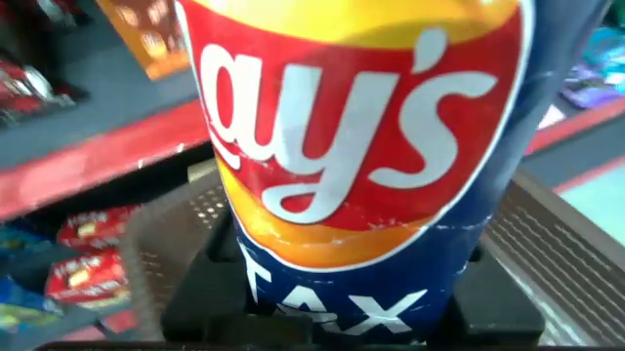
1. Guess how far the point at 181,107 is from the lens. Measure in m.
~0.323 m.
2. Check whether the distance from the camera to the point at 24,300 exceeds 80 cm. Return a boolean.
False
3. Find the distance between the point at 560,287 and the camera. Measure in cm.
~29.4 cm.
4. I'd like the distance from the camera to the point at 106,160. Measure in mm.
~324 mm.
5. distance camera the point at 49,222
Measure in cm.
~68.1 cm.
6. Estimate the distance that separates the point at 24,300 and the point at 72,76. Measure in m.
~0.441 m.
